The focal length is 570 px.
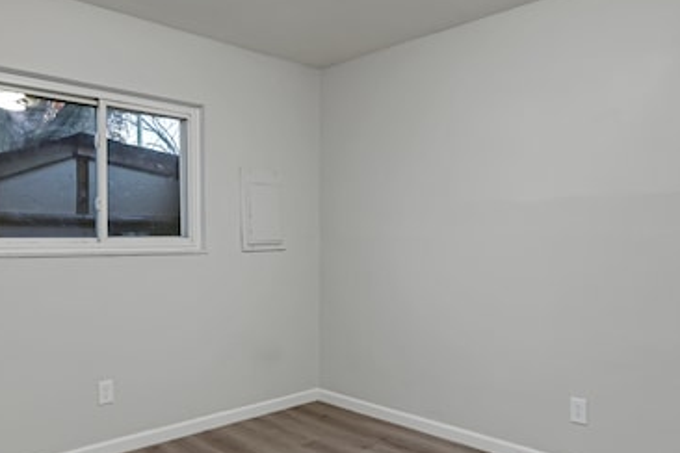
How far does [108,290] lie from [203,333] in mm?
678

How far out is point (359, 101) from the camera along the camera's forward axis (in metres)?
4.06

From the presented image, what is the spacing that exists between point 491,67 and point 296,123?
4.89 feet

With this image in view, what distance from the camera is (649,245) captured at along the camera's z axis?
2.69 meters

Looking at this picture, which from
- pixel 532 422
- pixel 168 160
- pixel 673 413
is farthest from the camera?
pixel 168 160

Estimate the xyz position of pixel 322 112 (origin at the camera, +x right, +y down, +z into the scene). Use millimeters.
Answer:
(-136, -855, 4346)

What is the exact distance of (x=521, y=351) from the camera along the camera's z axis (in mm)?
3124

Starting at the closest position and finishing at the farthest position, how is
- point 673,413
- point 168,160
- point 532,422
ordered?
point 673,413
point 532,422
point 168,160

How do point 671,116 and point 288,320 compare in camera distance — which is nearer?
point 671,116

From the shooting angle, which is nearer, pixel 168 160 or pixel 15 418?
pixel 15 418

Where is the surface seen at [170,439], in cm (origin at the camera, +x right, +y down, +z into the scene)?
(-102, 128, 337)

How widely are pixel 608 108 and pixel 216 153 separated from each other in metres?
2.28

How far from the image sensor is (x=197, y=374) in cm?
354

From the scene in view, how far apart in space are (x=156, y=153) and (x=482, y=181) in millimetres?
1977

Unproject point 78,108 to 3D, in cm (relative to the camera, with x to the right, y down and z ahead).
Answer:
(-146, -65, 320)

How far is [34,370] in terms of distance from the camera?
2871 mm

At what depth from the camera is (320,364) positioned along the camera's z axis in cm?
430

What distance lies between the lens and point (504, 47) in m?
3.25

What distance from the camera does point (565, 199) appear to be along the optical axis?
9.76ft

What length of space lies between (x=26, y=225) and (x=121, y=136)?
0.75 m

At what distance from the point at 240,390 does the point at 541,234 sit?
2.15m

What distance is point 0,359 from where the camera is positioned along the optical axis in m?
2.76
